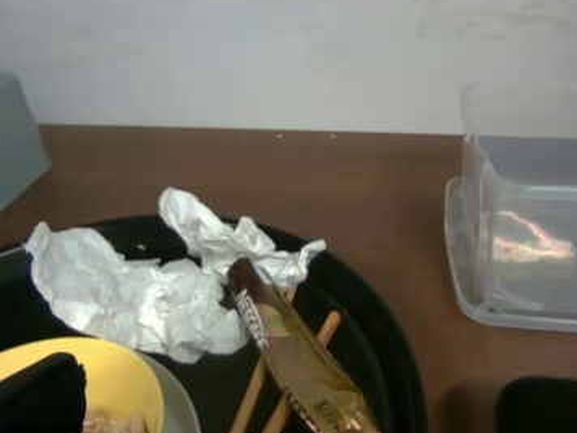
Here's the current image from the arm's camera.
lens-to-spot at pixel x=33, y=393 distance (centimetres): 8.5
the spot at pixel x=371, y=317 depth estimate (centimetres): 33.0
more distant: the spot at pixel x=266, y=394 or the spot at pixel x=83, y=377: spot at pixel x=266, y=394
